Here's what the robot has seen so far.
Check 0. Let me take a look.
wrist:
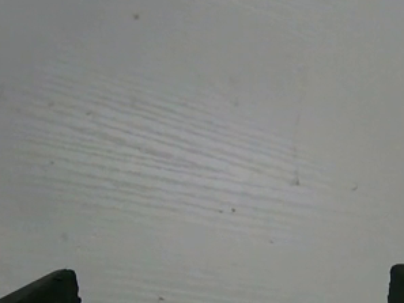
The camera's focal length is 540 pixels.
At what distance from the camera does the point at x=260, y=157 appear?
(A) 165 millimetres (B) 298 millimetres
B
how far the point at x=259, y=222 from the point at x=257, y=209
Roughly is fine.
7 millimetres.
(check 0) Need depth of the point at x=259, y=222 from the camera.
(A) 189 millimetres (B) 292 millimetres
B
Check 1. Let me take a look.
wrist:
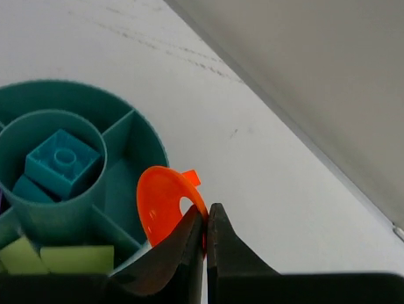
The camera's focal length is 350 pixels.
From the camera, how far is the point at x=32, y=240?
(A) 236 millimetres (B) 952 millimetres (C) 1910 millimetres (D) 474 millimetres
A
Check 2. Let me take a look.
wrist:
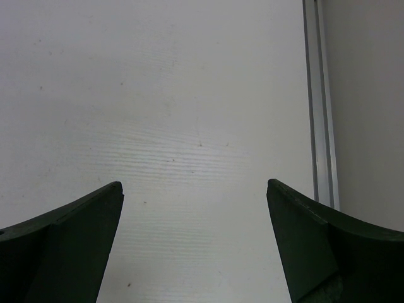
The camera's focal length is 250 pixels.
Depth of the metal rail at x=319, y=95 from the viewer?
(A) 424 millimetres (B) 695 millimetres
A
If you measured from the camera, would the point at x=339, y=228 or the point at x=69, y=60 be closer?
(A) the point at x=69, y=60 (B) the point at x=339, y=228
B
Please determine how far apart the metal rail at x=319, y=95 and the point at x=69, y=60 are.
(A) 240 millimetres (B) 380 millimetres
B
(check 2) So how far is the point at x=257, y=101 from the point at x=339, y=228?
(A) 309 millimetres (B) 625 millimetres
A
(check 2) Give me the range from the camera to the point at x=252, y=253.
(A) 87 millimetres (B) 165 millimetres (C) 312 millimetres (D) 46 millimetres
C
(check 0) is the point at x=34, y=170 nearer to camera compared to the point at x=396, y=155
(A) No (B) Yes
B
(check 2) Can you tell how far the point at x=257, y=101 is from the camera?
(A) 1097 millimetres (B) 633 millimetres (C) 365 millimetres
C
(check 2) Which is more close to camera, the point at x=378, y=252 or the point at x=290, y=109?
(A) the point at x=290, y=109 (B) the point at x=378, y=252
B
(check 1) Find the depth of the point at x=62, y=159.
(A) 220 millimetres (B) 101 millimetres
A
